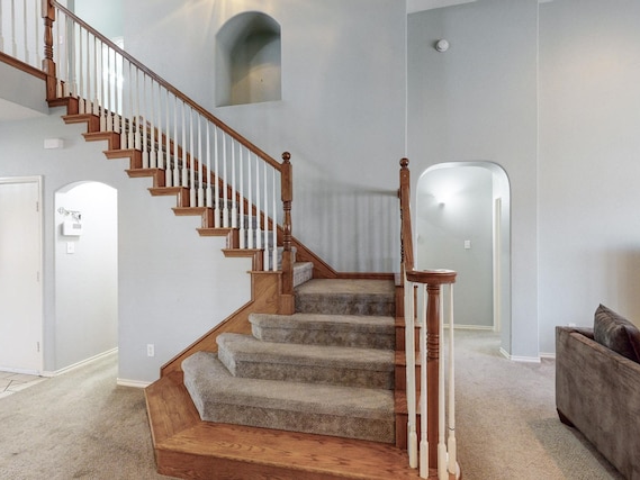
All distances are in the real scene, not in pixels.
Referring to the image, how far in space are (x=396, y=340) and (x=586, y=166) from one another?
10.4 feet

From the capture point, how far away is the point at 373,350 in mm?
2499

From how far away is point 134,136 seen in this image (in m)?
3.44

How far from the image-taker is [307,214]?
3.89 meters

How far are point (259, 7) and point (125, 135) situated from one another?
213 cm

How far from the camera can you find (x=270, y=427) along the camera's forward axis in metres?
2.21

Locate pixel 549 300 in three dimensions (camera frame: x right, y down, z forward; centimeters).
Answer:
(264, 70, 392)

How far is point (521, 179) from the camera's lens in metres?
3.78

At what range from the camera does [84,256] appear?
4.02 metres

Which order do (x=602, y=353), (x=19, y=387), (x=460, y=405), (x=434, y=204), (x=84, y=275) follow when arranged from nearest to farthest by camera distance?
(x=602, y=353), (x=460, y=405), (x=19, y=387), (x=84, y=275), (x=434, y=204)

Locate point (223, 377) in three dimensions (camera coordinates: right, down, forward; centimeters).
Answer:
(-69, 99, 252)

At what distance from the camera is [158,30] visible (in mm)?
4314

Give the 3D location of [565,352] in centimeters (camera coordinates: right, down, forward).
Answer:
(175, 80, 243)

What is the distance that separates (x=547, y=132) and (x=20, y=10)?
6.39 meters

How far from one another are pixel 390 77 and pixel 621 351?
3.09 metres

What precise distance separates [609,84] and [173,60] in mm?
5044

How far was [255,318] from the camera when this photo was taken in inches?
112

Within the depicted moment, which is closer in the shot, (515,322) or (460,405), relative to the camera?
(460,405)

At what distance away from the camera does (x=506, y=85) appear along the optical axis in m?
3.79

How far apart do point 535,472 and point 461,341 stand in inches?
106

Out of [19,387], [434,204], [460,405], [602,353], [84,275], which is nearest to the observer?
[602,353]

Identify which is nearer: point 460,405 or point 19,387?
point 460,405

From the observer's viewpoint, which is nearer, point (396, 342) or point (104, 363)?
point (396, 342)
